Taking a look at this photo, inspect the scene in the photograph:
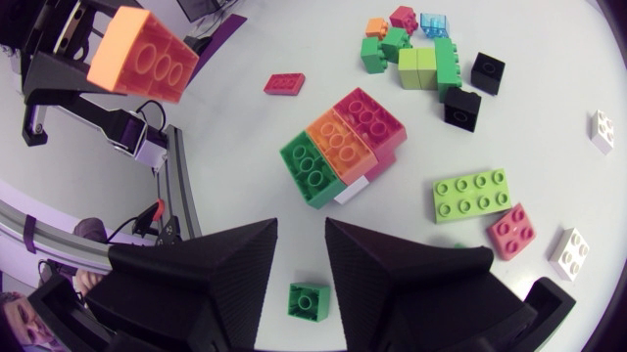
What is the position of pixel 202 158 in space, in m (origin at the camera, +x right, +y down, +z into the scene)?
(-0.186, -0.011, 0.374)

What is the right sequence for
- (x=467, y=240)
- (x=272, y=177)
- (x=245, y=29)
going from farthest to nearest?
1. (x=245, y=29)
2. (x=272, y=177)
3. (x=467, y=240)

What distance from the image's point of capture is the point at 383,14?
26.6 cm

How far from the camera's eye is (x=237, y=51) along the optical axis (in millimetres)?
483

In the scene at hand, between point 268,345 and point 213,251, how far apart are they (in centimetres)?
21.9

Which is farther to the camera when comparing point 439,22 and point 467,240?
point 439,22

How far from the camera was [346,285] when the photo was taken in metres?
0.078

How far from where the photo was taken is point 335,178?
0.156m

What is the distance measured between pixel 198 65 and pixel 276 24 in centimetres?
36.6

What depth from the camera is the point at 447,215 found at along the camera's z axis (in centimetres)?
13.1

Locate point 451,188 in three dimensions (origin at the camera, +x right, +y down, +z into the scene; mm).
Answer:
(108, 17, 139)

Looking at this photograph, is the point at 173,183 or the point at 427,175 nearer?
the point at 427,175

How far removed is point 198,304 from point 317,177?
0.446 ft

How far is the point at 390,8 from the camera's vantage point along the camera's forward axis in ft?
0.861

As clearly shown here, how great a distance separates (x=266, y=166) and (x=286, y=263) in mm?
120

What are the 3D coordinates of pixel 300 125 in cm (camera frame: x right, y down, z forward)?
(-0.6, -4.8, 26.9)

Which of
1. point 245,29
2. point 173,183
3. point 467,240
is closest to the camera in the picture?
point 467,240

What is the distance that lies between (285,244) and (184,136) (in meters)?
0.384

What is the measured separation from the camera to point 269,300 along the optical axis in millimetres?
205

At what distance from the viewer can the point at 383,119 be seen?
153 millimetres

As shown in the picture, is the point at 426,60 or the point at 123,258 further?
the point at 426,60

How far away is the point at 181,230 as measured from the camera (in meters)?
0.276

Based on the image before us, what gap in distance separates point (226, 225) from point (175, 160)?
20.2 centimetres
